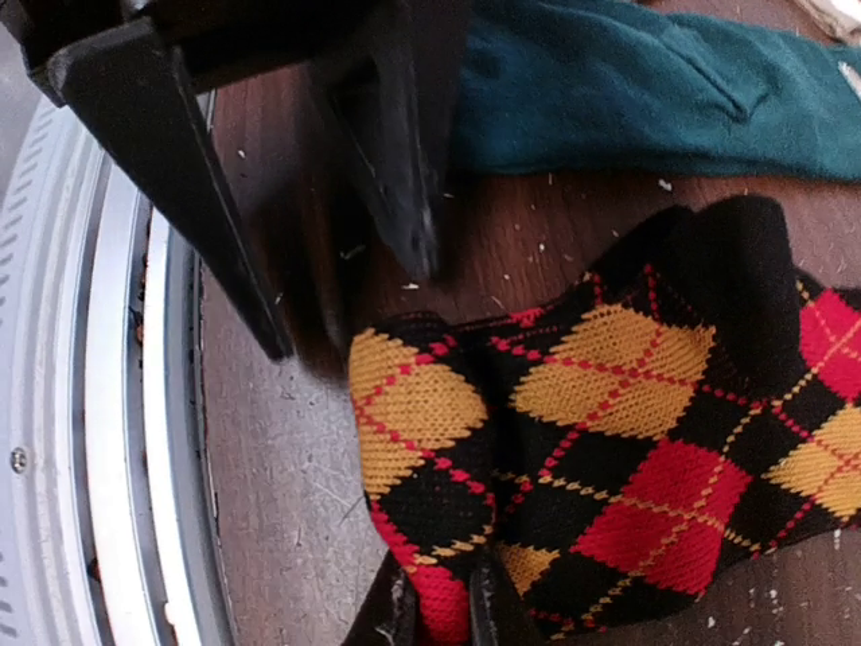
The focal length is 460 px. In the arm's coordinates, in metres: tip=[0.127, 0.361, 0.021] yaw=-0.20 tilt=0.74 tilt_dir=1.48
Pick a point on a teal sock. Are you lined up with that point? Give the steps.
Teal sock: at (632, 80)
Spot straight below the gripper: (443, 565)
Error right in the image ≈ 0.066 m
Error up in the image ≈ 0.138 m
Image right, in the arm's axes = (cos(yaw), sin(yaw)) = (cos(-0.20), sin(-0.20)) = (0.980, -0.199)
Image up, in the arm's axes = (-sin(yaw), cos(yaw)) = (0.199, 0.980)
Move = error right · image right + error up · image up = 0.066 · (0.980, -0.199) + 0.138 · (0.199, 0.980) = (0.092, 0.122) m
New position = tip + move = (0.127, 0.361) + (0.092, 0.122) = (0.219, 0.483) m
Length of the move = √(0.092² + 0.122²) = 0.153 m
Lined up (within 0.02 m)? 0.153 ≥ 0.02, so no
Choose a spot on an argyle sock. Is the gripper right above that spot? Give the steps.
Argyle sock: at (618, 444)
Spot straight below the gripper: (443, 565)
Error right in the image ≈ 0.041 m
Error up in the image ≈ 0.026 m
Image right, in the arm's axes = (cos(yaw), sin(yaw)) = (cos(-0.20), sin(-0.20)) = (0.980, -0.199)
Image up, in the arm's axes = (-sin(yaw), cos(yaw)) = (0.199, 0.980)
Move = error right · image right + error up · image up = 0.041 · (0.980, -0.199) + 0.026 · (0.199, 0.980) = (0.045, 0.017) m
New position = tip + move = (0.127, 0.361) + (0.045, 0.017) = (0.172, 0.378) m
Length of the move = √(0.045² + 0.017²) = 0.048 m
Lined up (within 0.02 m)? 0.048 ≥ 0.02, so no
